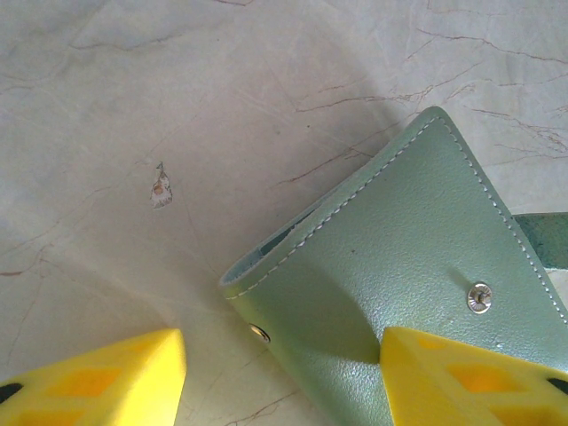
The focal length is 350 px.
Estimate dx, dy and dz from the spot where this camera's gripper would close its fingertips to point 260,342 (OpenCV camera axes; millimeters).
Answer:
(-6, 2, 9)

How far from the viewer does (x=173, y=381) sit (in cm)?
8.5

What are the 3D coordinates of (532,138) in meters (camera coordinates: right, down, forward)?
(0.096, -0.029, 0.130)

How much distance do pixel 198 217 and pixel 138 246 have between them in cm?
1.7

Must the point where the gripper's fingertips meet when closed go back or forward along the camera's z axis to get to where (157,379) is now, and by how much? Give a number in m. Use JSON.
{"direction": "back", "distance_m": 0.018}

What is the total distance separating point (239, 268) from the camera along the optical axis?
94 millimetres

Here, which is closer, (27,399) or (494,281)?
(27,399)

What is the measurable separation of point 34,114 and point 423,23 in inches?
4.55

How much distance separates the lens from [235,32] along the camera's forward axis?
9.4 centimetres

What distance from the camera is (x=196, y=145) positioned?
92 mm

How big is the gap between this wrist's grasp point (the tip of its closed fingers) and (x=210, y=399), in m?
0.027

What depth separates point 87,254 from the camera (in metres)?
0.086

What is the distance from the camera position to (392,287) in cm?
8.9

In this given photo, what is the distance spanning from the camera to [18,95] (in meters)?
0.079

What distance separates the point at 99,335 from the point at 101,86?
0.062 meters

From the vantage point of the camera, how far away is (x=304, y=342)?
84 millimetres

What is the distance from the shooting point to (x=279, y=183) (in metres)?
0.100

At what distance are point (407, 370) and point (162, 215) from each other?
69 mm

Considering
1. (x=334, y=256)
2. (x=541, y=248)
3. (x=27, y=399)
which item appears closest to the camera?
(x=27, y=399)

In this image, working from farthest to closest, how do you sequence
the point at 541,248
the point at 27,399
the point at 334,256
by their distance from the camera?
the point at 541,248, the point at 334,256, the point at 27,399

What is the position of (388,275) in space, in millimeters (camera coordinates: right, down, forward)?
(28, 16, 88)

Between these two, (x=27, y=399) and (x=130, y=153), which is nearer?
(x=27, y=399)

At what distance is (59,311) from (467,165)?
0.113m

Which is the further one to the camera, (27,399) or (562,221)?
(562,221)

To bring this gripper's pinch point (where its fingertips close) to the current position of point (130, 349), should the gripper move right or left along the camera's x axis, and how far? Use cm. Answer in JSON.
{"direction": "left", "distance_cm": 3.4}

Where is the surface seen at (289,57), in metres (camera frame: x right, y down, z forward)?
(0.003, -0.045, 0.099)

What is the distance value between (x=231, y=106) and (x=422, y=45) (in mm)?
67
